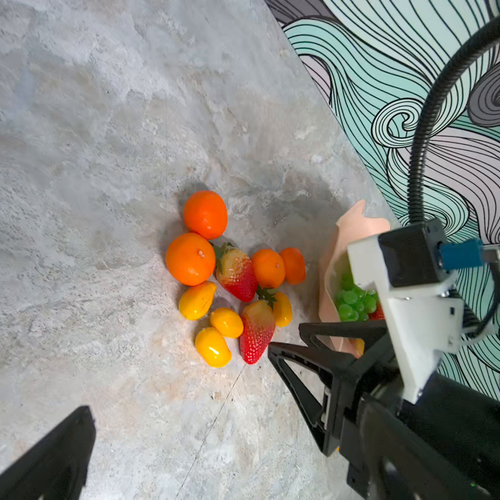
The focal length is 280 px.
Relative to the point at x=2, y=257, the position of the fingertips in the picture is lower.
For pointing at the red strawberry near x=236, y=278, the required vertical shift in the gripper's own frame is down.
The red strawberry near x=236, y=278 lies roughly 17.4 centimeters from the fingertips.
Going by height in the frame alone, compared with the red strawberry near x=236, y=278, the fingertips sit lower.
